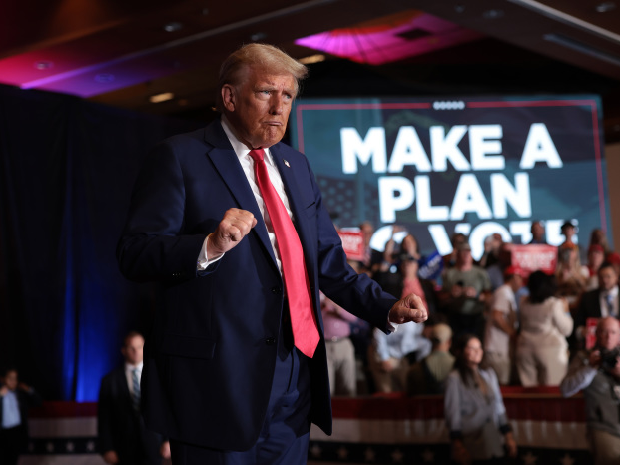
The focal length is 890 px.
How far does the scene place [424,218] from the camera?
1126 centimetres

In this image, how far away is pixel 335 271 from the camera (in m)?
2.22

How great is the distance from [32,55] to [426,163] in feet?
16.3

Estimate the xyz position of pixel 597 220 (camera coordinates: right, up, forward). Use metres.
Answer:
(3.83, 0.17, 11.80)

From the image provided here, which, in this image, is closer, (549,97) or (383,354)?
(383,354)

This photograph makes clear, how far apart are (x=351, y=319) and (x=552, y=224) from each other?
508 centimetres

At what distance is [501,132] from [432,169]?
3.63 ft

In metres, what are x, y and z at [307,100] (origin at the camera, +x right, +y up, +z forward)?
(-0.04, 1.68, 11.31)

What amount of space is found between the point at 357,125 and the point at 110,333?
400 cm

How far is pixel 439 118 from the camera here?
11.6 m

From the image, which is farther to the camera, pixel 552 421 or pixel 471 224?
pixel 471 224

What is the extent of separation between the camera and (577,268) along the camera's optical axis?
27.9 ft

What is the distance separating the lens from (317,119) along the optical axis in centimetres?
1129

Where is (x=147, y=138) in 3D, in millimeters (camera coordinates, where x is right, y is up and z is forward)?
(-2016, 1169, 11050)

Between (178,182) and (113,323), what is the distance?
874 centimetres

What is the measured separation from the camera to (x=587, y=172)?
1185 centimetres

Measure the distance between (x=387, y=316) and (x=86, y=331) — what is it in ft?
27.7

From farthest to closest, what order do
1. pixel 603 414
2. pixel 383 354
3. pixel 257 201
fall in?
pixel 383 354, pixel 603 414, pixel 257 201

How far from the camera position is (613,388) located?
5.43 m

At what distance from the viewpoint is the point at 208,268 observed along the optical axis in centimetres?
190

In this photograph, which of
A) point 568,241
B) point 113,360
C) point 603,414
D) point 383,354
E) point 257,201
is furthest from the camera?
point 113,360

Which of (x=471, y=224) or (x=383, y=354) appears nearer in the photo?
(x=383, y=354)

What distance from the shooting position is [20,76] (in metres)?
9.90
